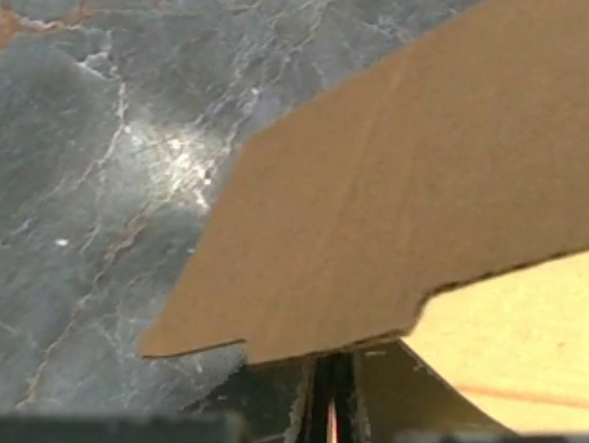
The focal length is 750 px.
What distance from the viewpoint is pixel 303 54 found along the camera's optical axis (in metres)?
0.183

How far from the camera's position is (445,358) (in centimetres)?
19.7

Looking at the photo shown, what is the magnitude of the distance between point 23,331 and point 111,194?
0.034 meters

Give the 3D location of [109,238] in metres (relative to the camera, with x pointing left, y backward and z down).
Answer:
(0.041, -0.169, 0.004)

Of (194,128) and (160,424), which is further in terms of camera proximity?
(194,128)

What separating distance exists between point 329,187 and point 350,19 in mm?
88

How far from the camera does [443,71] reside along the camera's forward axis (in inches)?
4.04

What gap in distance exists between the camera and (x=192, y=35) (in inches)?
6.70

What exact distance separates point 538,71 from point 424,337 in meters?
0.117

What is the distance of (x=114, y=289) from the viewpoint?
17.1 cm

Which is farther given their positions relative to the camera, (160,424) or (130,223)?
(130,223)

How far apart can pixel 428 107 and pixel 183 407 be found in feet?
0.366

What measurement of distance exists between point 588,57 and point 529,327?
14.7 centimetres

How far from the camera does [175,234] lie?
176 millimetres

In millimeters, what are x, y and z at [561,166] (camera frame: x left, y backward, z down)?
(-26, -71, -5)

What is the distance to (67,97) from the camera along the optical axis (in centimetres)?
16.0

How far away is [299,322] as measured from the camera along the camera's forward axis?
9.7cm

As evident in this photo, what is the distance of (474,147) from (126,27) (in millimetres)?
102

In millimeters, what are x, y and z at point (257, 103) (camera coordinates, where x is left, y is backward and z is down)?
(9, -180, -28)

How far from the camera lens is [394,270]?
85 millimetres
